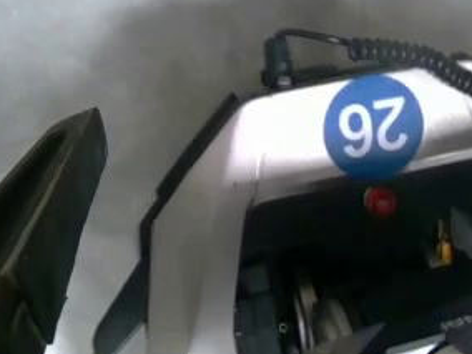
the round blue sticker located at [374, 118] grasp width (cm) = 9.6
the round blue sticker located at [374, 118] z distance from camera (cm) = 50.1
